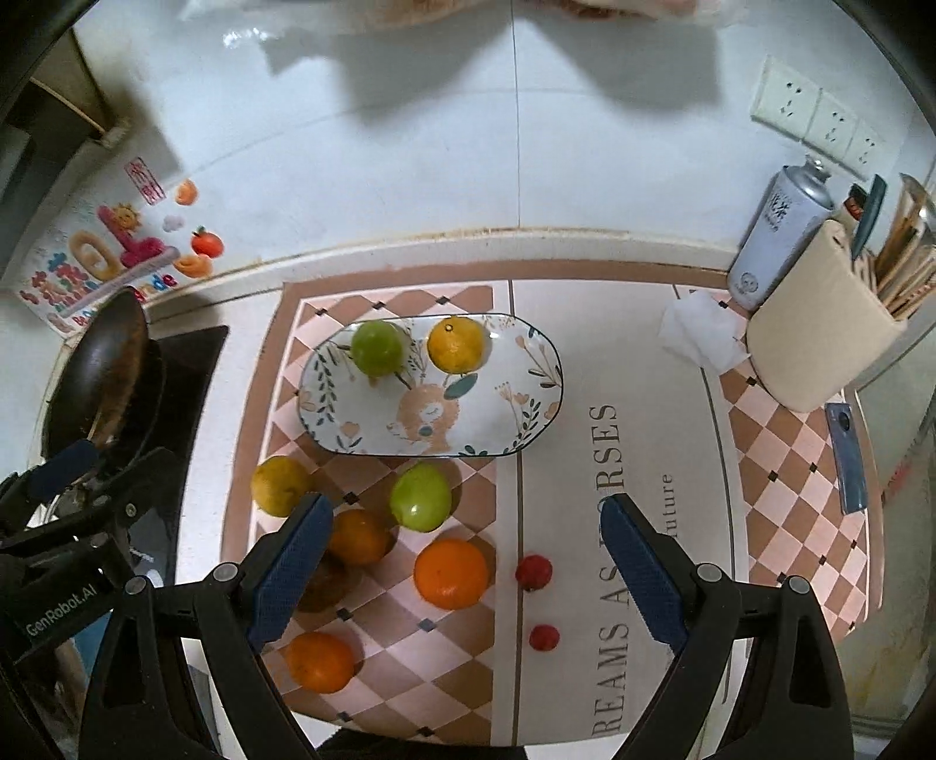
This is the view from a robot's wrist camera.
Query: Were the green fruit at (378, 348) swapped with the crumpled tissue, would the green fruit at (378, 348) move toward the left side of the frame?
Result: no
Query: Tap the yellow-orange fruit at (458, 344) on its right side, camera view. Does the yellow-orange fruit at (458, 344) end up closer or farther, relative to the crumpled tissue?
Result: farther
